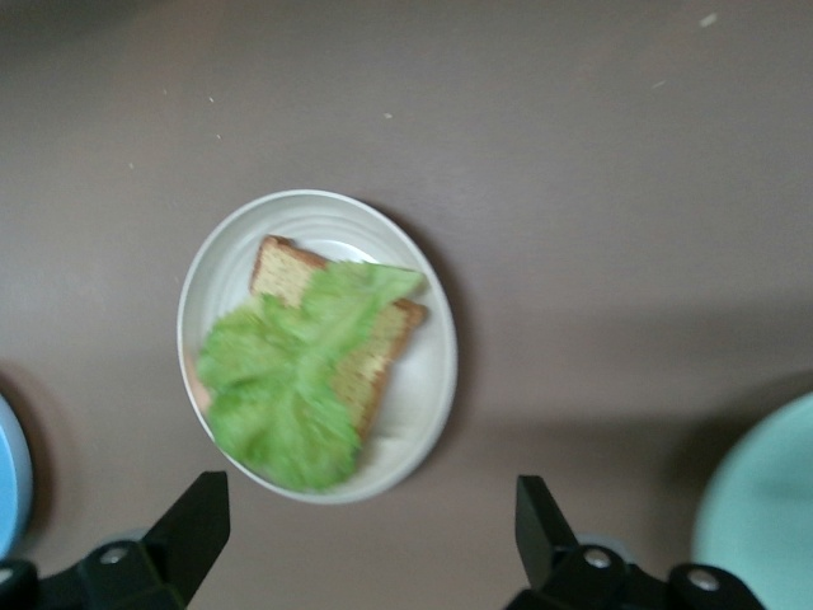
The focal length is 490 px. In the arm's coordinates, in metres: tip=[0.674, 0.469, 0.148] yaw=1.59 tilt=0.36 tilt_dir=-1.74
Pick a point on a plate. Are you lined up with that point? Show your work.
Plate: pixel (428, 398)
Going straight down, the gripper lands at: (473, 391)
Error right in the image: about -0.026 m
Error up in the image: about -0.005 m
Image right, in the arm's axes = (cos(yaw), sin(yaw)) = (cos(1.59), sin(1.59)) = (-0.019, 1.000)
Image up, in the arm's axes = (-sin(yaw), cos(yaw)) = (-1.000, -0.019)
Move = error right * image right + error up * image up = -0.026 * (-0.019, 1.000) + (-0.005) * (-1.000, -0.019) = (0.005, -0.026) m
Goal = tip + move = (0.674, 0.469) + (0.005, -0.026) = (0.679, 0.443) m
Length of the move = sqrt(0.005^2 + (-0.026)^2) = 0.026 m
Lined up (within 0.02 m)? 0.026 >= 0.02, so no
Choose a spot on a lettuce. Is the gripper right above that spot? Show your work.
Lettuce: pixel (290, 388)
Going straight down, the gripper lands at: (473, 391)
Error right in the image: about -0.108 m
Error up in the image: about 0.002 m
Image right, in the arm's axes = (cos(yaw), sin(yaw)) = (cos(1.59), sin(1.59)) = (-0.019, 1.000)
Image up, in the arm's axes = (-sin(yaw), cos(yaw)) = (-1.000, -0.019)
Move = error right * image right + error up * image up = -0.108 * (-0.019, 1.000) + 0.002 * (-1.000, -0.019) = (0.000, -0.108) m
Goal = tip + move = (0.674, 0.469) + (0.000, -0.108) = (0.674, 0.361) m
Length of the move = sqrt(0.000^2 + (-0.108)^2) = 0.108 m
Lined up (within 0.02 m)? 0.108 >= 0.02, so no
